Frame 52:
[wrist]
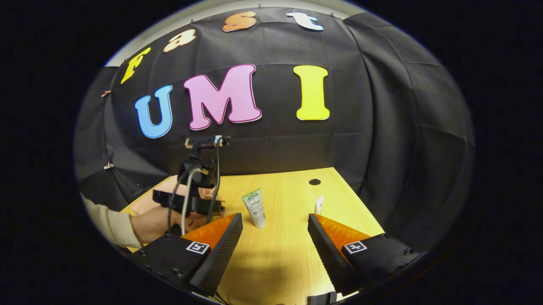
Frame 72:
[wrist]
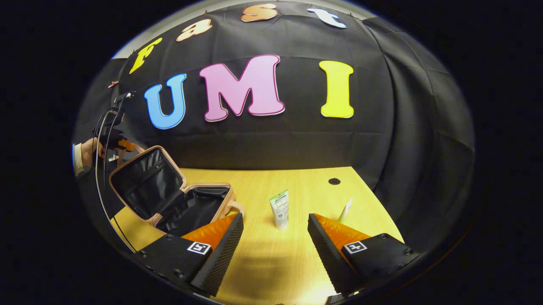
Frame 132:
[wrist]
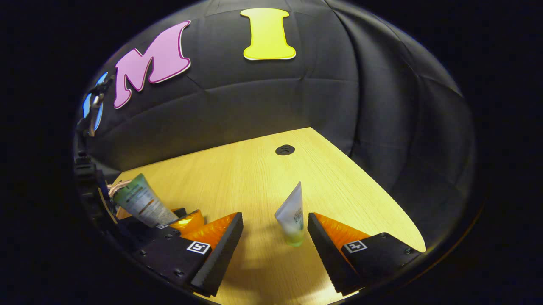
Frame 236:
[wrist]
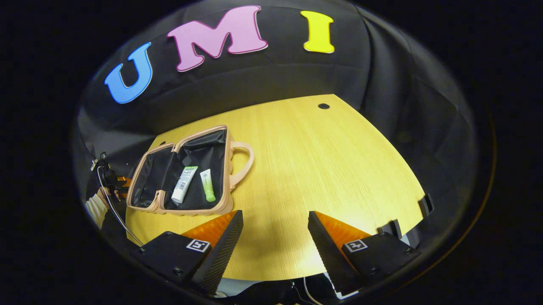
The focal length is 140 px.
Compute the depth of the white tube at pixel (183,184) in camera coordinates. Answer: Approximately 13.7 inches.
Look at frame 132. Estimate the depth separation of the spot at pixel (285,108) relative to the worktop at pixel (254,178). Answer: Approximately 5.6 inches.
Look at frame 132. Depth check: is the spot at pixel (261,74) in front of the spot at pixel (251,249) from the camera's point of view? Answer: Nope.
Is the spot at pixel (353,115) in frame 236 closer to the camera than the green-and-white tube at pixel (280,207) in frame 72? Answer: Nope.
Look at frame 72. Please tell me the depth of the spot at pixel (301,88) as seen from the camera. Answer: Approximately 19.1 inches.
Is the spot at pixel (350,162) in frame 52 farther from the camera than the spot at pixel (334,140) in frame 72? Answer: Yep.
